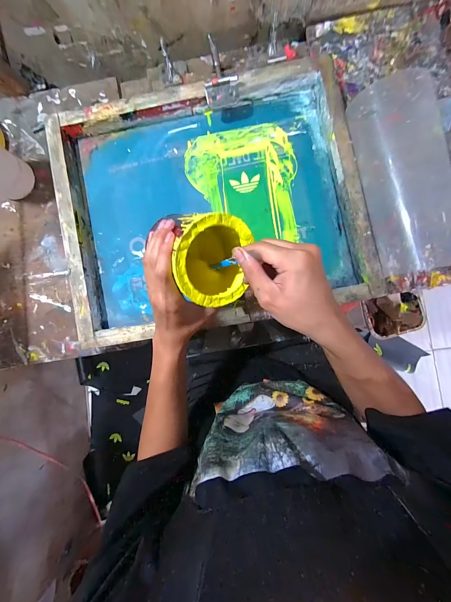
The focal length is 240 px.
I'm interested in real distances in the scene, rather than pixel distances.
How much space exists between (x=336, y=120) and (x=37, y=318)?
0.694 meters

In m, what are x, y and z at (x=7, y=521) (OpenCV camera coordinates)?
(-0.682, 0.688, 0.754)

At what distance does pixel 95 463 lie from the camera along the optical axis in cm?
110.6

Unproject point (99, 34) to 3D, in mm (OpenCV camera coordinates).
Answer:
(-243, -514, 464)

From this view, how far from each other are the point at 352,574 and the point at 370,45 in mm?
802

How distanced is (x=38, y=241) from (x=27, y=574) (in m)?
1.069

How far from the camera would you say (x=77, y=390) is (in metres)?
1.110

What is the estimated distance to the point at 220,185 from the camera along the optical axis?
0.477 meters

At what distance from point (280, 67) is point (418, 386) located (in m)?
1.279

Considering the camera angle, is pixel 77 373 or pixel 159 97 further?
pixel 77 373

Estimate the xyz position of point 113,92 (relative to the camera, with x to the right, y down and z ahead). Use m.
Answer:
(-0.237, -0.442, 0.511)

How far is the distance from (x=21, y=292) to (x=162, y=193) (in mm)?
356

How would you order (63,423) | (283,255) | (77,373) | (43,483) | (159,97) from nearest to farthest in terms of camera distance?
(283,255) → (159,97) → (43,483) → (63,423) → (77,373)

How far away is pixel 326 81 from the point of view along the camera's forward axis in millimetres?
444

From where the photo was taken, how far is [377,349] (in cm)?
101.9

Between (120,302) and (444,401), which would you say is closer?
(120,302)

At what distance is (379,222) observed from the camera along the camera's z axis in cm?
46.8

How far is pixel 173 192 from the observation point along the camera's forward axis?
1.581 ft

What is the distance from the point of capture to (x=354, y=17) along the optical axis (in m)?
0.485

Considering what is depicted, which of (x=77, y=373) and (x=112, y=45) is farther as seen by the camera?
(x=77, y=373)

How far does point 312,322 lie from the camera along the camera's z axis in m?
0.242

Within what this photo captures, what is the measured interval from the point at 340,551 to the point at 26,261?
2.133 feet

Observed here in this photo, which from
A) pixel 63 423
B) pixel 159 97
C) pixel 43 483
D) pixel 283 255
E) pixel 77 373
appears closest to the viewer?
pixel 283 255
